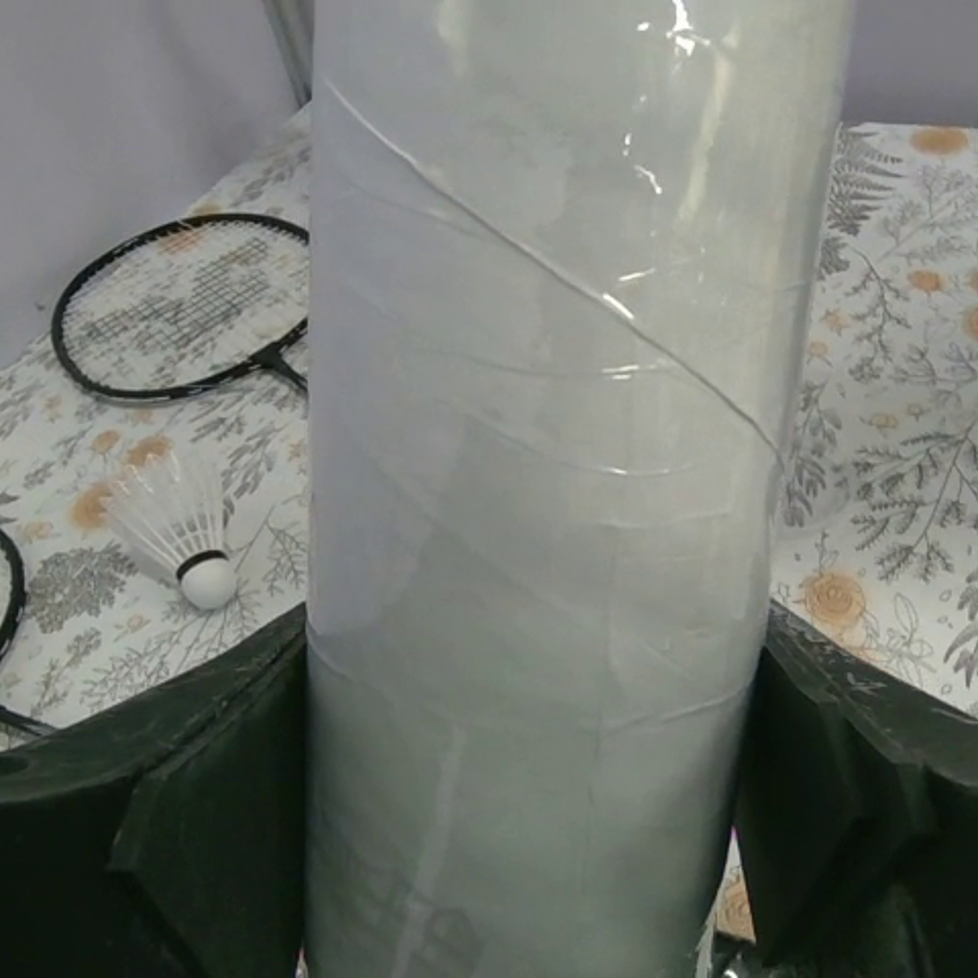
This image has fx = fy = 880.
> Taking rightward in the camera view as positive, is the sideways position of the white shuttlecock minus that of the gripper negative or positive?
negative
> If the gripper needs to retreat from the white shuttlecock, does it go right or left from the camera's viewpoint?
right
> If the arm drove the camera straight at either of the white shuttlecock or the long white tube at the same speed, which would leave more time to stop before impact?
the white shuttlecock
